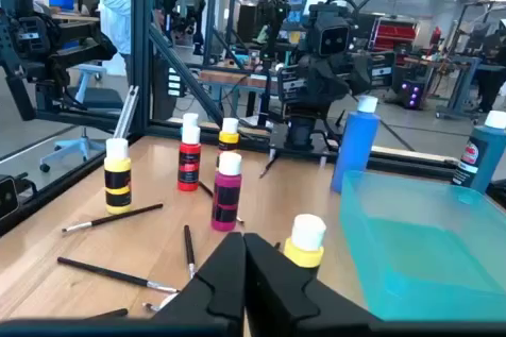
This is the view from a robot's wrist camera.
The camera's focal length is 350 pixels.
<question>Horizontally speaking, is the yellow bottle located at (116,163) between the tall pink bottle located at (228,179) and the left edge of the image?</question>
<answer>Yes</answer>
<question>Which side edge of the image is the yellow bottle located at (116,163) close to, right or left?</question>
<answer>Left</answer>
